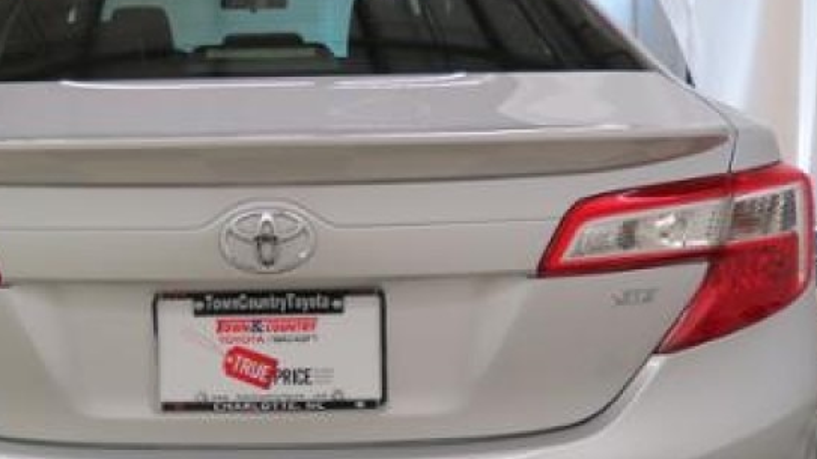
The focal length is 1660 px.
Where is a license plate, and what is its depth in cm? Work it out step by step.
Position in the image: (271, 351)
Endpoints: (160, 354), (381, 348)
Apparent size = sqrt((381 - 160)^2 + (354 - 348)^2) = 221 px
Physical size: about 32.2 cm
Distance from the camera = focal length * physical size / apparent size = 1660 * 32.2 / 221 = 241.9 cm
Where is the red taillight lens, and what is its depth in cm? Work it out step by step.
Position in the image: (701, 229)
Endpoints: (551, 243), (813, 246)
Apparent size = sqrt((813 - 551)^2 + (246 - 243)^2) = 262 px
Physical size: about 38.9 cm
Distance from the camera = focal length * physical size / apparent size = 1660 * 38.9 / 262 = 246.5 cm
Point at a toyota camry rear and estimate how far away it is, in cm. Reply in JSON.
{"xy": [271, 328], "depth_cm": 240.8}
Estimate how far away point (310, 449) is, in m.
2.42
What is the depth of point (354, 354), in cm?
240.1
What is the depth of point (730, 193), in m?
2.47
